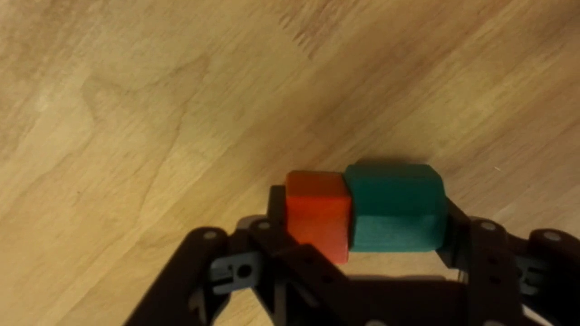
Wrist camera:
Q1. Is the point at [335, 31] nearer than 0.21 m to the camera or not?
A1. Yes.

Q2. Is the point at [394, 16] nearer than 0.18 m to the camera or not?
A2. Yes.

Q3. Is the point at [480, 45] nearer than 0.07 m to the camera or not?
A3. No.

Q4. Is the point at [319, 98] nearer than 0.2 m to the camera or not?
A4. Yes.

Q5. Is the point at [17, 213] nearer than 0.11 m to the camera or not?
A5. No.

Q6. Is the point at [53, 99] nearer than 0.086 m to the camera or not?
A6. No.

